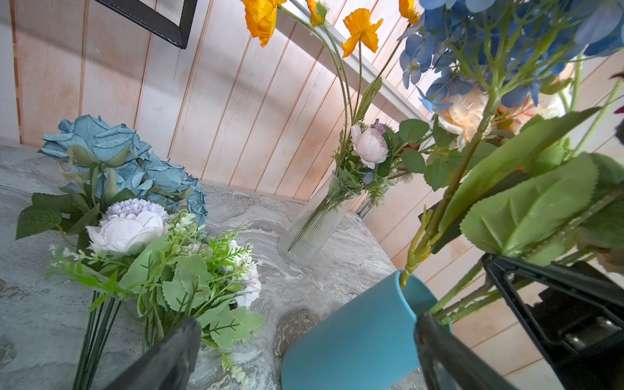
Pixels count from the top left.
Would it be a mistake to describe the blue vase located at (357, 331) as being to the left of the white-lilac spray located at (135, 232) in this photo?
yes
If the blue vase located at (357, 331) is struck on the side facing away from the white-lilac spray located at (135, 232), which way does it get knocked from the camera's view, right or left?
left
